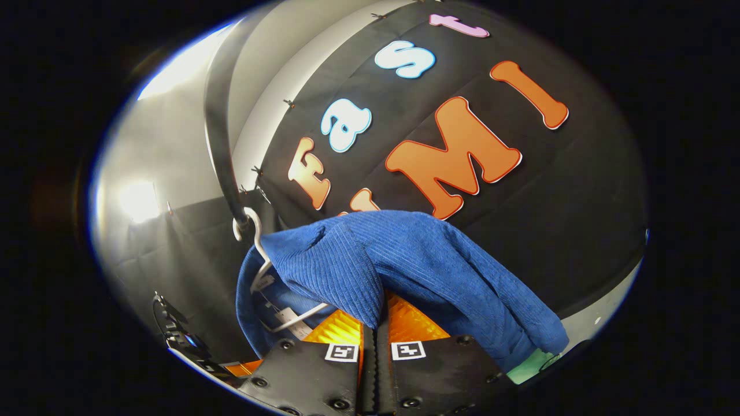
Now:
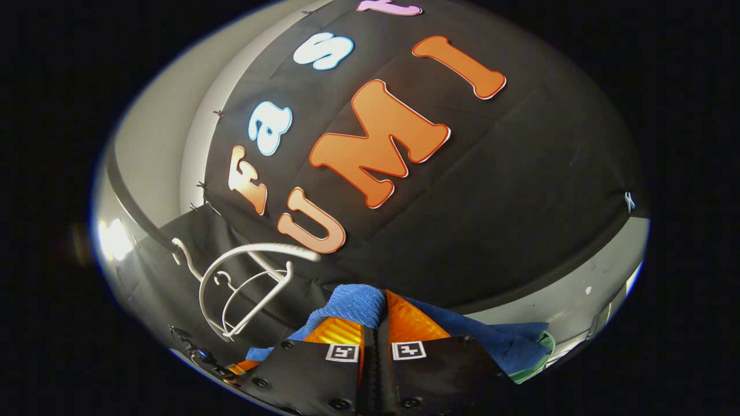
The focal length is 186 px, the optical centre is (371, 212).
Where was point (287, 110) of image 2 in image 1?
[366, 110]
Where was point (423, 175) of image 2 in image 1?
[492, 195]
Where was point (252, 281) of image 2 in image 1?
hidden
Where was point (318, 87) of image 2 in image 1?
[400, 94]
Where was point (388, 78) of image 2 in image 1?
[469, 96]
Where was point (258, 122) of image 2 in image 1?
[333, 118]
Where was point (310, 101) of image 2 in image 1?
[391, 106]
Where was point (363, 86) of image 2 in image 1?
[447, 101]
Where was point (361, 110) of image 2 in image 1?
[444, 123]
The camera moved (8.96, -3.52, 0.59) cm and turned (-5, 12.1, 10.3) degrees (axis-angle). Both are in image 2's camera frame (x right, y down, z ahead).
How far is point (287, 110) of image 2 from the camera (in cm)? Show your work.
Same point in image 1: (366, 110)
Lens distortion: too large to triangulate
Estimated depth ≈ 53.1 cm
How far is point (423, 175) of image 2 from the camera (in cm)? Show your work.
Same point in image 1: (492, 195)
Lens distortion: too large to triangulate
Estimated depth ≈ 55.3 cm
